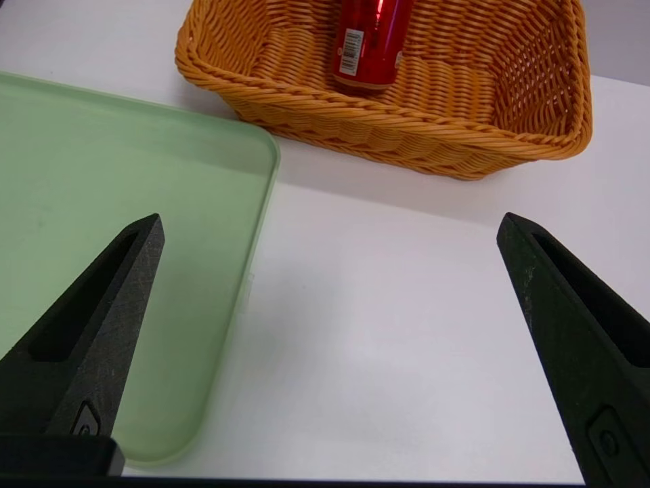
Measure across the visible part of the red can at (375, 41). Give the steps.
Physical size ≈ 5.4 cm
Edge pixels: (337, 36), (402, 46)
Size in pixels = √((402 − 337)² + (46 − 36)²) = 66 px
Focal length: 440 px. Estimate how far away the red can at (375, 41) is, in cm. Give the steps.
Depth = focal length × physical size / size in pixels = 440 × 5.4 / 66 = 36.0 cm
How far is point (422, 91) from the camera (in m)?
0.411
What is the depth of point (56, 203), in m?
0.345
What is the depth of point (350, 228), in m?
0.353
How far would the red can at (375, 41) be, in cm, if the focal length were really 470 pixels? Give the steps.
Depth = focal length × physical size / size in pixels = 470 × 5.4 / 66 = 38.5 cm
